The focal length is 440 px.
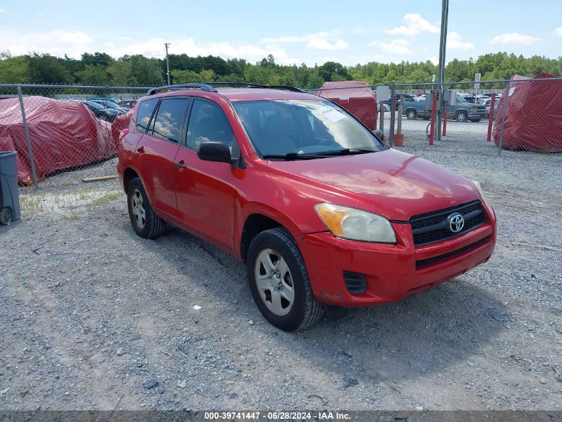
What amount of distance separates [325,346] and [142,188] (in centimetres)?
314

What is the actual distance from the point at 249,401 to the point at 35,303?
7.92 feet

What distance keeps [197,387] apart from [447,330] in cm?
191

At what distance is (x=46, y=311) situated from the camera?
383cm

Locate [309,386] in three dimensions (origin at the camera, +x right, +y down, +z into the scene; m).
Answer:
(0.18, 1.11, 2.81)

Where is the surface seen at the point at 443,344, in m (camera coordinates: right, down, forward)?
(1.19, 0.97, 3.22)

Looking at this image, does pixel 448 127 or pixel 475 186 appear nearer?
pixel 475 186

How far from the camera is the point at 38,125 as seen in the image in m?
9.75

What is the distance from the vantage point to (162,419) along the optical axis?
101 inches

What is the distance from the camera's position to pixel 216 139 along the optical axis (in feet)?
13.3

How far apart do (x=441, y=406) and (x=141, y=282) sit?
2956 millimetres

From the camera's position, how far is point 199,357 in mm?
3121

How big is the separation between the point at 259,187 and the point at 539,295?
8.75 feet

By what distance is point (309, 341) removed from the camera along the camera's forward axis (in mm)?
3307

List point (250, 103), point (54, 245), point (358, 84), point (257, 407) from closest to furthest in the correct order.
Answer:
point (257, 407)
point (250, 103)
point (54, 245)
point (358, 84)

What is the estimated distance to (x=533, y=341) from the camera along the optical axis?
3226mm

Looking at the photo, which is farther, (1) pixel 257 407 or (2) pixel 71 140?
(2) pixel 71 140

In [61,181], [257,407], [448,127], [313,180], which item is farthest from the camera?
[448,127]

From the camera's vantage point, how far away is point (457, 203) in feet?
10.5

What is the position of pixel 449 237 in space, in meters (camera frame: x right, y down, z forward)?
(1.18, 0.18, 3.09)

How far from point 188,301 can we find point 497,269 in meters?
3.06

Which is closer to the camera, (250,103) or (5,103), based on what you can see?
(250,103)

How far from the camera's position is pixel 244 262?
150 inches
